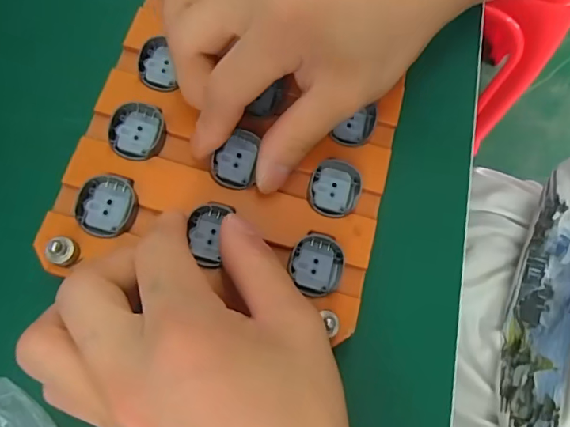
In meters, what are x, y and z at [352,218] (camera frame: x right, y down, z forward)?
(0.034, 0.003, 0.232)

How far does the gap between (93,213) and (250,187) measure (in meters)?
0.075

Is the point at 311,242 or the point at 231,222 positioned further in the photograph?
the point at 311,242

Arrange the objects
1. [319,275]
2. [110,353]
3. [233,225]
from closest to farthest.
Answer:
[110,353] → [233,225] → [319,275]

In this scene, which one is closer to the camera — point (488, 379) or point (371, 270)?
point (371, 270)

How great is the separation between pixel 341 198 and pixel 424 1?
96 mm

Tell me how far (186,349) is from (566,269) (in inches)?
10.13

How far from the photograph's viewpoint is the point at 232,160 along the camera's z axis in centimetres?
23.0

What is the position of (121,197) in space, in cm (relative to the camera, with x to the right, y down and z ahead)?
(-7.7, -0.8, 22.0)

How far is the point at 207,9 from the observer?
194 millimetres

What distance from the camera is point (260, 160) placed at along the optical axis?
0.217m

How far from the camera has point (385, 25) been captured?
0.647 ft

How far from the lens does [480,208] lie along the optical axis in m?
0.372

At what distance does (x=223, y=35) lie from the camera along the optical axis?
19.8cm

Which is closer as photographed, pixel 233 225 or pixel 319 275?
pixel 233 225

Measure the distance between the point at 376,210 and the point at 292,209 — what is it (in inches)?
1.71

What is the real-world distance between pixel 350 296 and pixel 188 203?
0.294 ft

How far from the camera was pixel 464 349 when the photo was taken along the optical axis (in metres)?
0.325

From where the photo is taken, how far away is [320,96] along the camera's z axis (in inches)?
7.98

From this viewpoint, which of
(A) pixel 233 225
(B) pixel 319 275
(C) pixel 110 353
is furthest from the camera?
(B) pixel 319 275

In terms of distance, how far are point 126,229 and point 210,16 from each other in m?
0.102

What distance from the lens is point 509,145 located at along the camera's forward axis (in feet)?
3.586

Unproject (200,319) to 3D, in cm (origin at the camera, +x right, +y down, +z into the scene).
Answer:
(-2.6, 3.3, 14.3)
